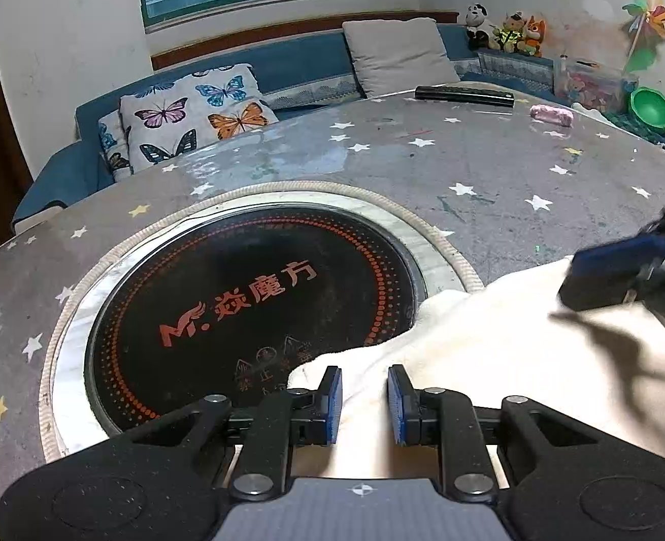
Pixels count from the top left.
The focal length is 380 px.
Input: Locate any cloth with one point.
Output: (x=514, y=359)
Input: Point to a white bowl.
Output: not in view
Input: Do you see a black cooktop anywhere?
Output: yep
